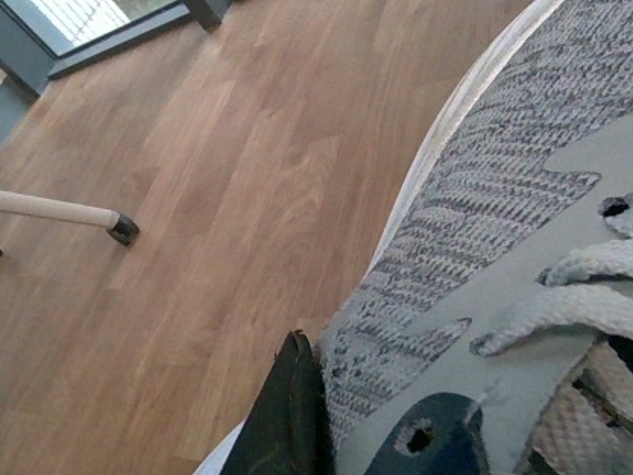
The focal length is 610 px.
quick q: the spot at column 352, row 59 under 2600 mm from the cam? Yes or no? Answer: Yes
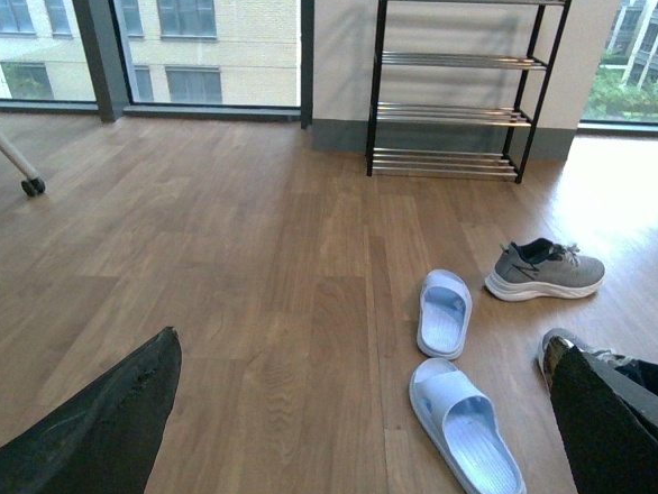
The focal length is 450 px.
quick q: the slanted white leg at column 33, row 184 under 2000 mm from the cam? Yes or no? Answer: Yes
